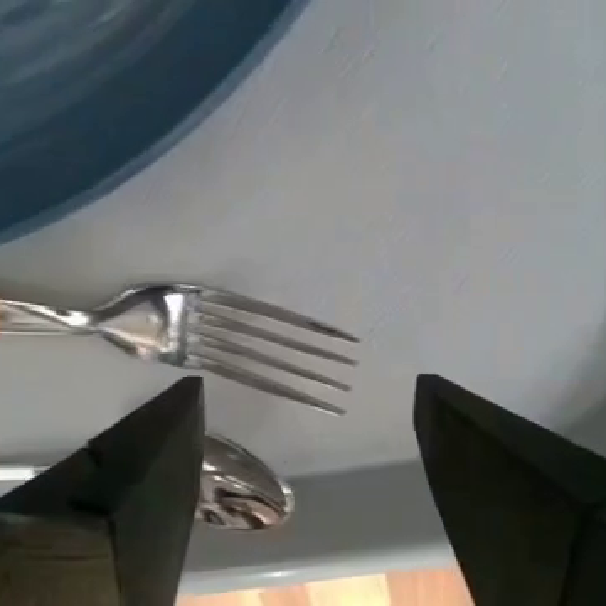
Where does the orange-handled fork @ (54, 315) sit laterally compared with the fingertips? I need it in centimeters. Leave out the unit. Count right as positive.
-6.7
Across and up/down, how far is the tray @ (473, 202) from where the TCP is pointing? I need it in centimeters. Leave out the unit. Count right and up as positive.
[4.1, 3.2]
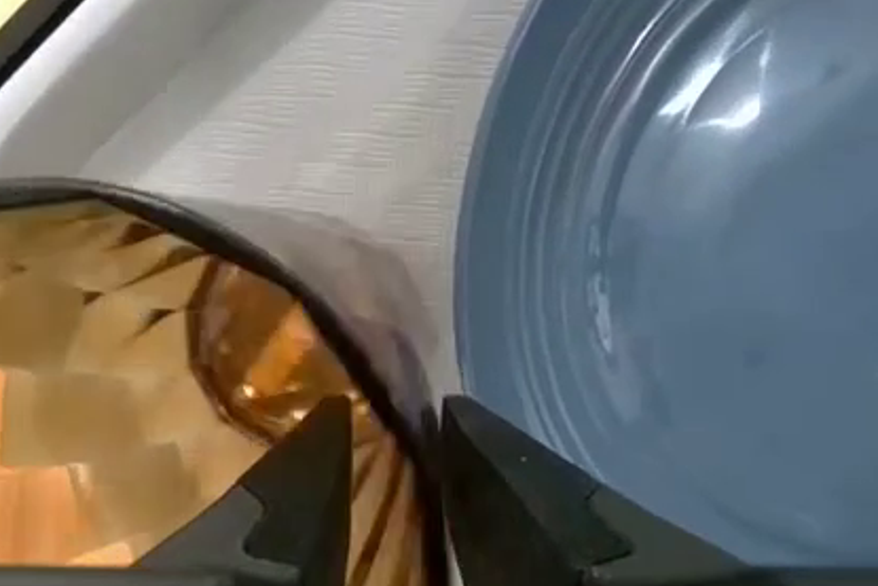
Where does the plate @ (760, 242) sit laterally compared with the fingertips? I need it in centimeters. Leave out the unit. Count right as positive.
9.5
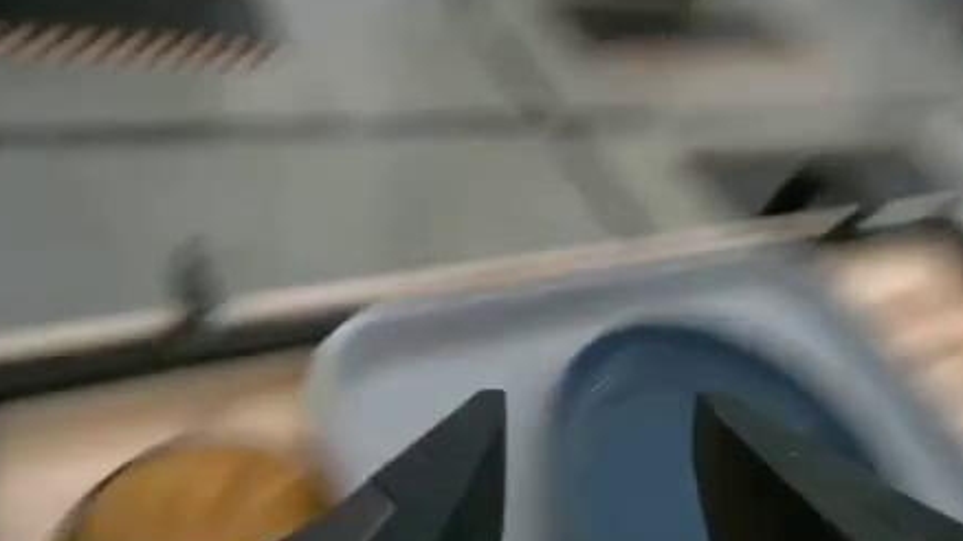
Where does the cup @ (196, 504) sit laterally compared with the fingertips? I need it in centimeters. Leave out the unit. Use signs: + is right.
-17.9
